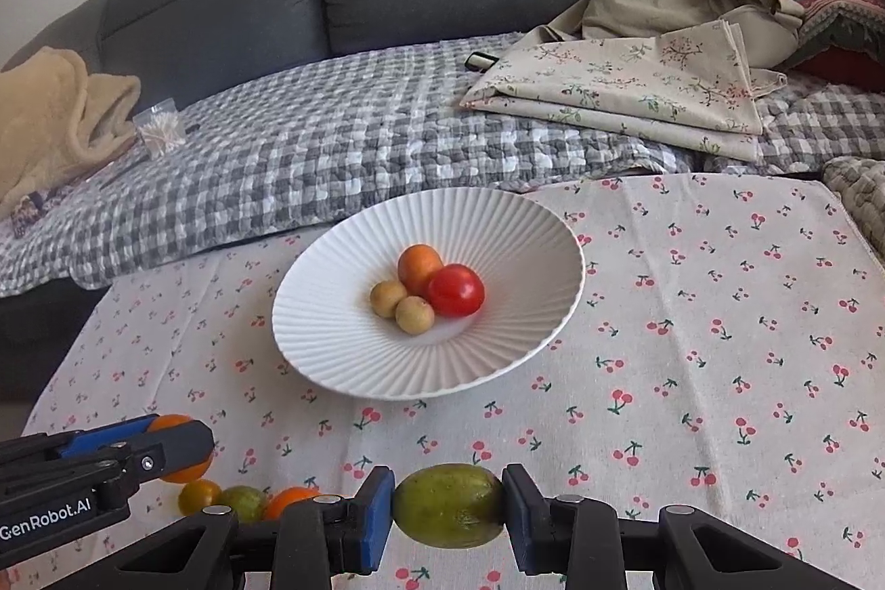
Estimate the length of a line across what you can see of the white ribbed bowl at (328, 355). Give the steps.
True size ≈ 21.1 cm
Edge pixels: (273, 333), (583, 255)
Size in the image = sqrt((583 - 273)^2 + (333 - 255)^2) = 320 px
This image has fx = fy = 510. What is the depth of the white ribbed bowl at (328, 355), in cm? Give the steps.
Distance = focal length * true size / size in the image = 510 * 21.1 / 320 = 33.6 cm
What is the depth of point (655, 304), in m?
0.33
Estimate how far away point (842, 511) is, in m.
0.20
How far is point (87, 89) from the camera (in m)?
0.79
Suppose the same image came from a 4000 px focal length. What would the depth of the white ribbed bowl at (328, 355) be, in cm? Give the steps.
Distance = focal length * true size / size in the image = 4000 * 21.1 / 320 = 263.8 cm
